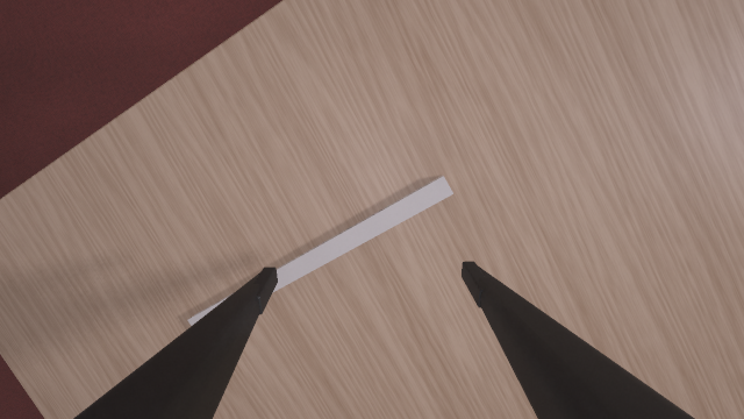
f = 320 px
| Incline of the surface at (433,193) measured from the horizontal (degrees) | 0° |
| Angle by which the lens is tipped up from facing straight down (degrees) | 12° |
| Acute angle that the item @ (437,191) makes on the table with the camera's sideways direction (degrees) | 31° |
